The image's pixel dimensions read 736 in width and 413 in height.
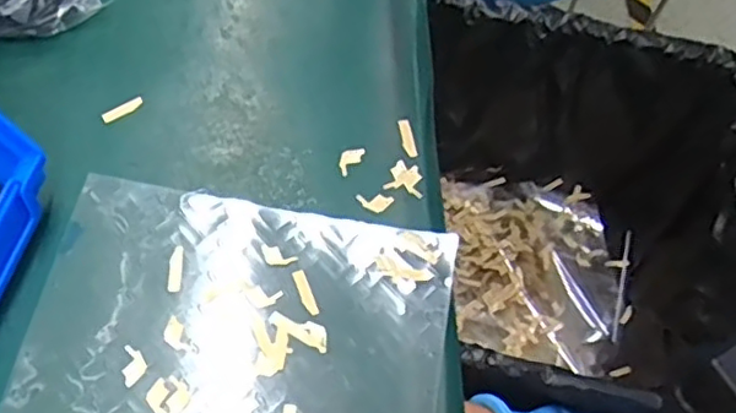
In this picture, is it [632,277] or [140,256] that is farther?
[632,277]

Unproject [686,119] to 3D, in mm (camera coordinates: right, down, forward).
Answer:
(255, -69, 616)

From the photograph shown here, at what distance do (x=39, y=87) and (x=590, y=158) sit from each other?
53.5 centimetres

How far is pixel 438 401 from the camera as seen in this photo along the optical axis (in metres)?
0.308

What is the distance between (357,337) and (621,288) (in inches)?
18.90

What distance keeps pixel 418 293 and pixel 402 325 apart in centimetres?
1.6

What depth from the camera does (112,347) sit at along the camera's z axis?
305mm

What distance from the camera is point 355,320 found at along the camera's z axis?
32.2 centimetres

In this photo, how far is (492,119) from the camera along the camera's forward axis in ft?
2.398

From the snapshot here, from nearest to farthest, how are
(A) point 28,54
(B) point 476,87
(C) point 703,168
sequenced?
(A) point 28,54 < (C) point 703,168 < (B) point 476,87

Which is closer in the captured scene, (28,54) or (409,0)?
(28,54)

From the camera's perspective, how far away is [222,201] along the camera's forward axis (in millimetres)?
344

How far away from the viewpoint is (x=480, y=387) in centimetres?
47.6

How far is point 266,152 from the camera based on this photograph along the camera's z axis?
1.190ft

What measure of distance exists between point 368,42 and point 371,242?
0.406ft

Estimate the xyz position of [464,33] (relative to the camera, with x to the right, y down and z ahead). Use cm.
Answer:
(8.5, -15.4, 66.7)

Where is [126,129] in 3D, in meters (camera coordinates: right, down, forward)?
(-0.122, -0.039, 0.359)

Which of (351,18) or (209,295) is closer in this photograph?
(209,295)

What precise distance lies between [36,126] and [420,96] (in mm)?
196

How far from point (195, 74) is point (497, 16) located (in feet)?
1.043

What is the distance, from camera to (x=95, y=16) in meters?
0.390

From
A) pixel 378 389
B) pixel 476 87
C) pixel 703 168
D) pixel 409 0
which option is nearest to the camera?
pixel 378 389

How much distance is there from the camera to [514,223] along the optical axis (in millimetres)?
772
